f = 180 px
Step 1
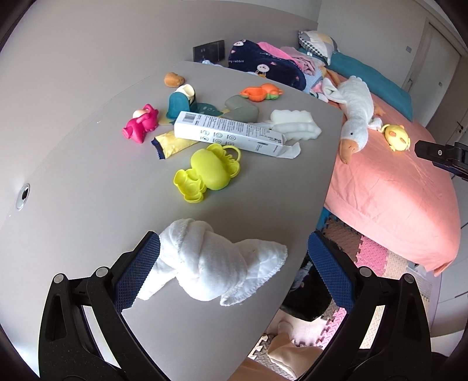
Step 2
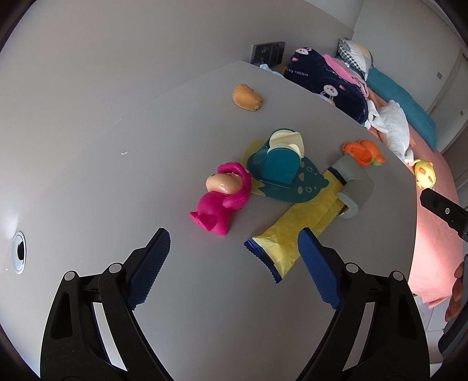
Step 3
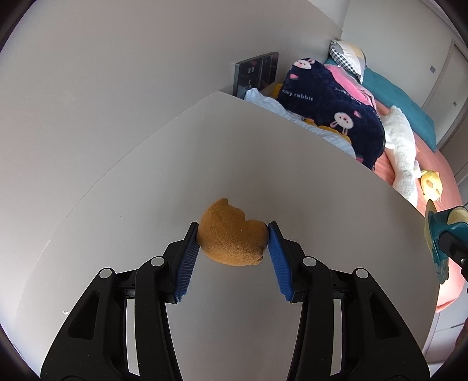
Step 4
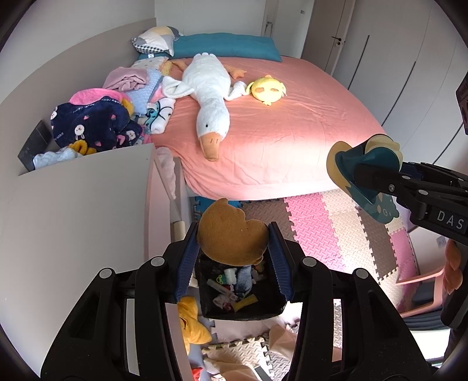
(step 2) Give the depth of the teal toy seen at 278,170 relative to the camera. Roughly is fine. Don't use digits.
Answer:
Eighteen centimetres
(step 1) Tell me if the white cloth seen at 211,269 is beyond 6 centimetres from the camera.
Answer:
Yes
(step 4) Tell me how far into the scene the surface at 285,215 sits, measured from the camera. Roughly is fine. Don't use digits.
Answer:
One hundred six centimetres
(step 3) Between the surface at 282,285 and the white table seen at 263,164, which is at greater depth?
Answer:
The white table seen at 263,164
